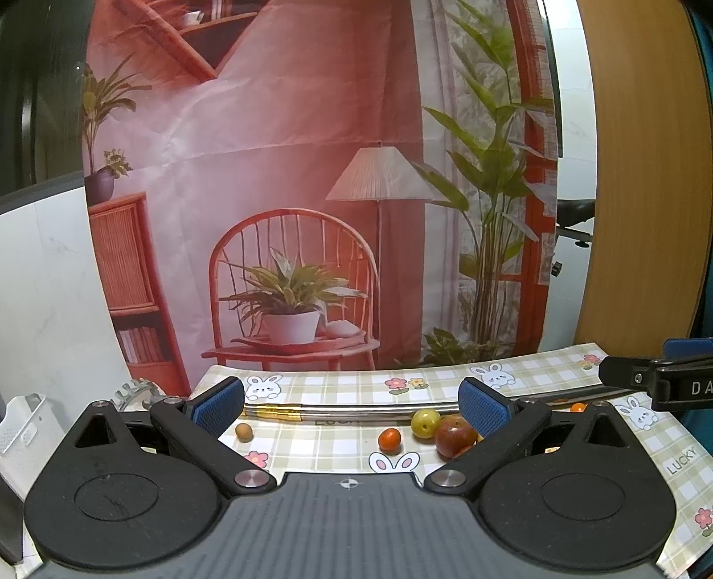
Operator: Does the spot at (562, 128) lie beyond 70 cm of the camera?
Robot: Yes.
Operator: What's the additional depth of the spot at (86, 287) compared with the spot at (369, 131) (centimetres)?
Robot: 29.2
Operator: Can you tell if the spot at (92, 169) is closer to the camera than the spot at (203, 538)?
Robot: No.
